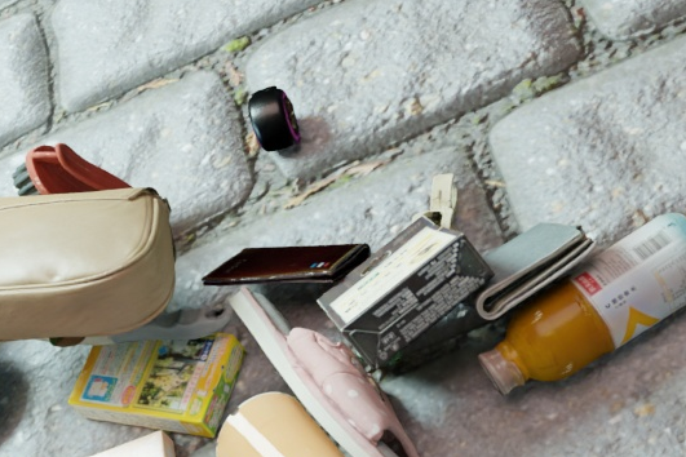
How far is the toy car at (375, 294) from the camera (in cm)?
97.8
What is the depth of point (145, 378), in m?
1.014
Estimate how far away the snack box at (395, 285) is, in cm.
90.5
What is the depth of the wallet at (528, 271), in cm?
91.8
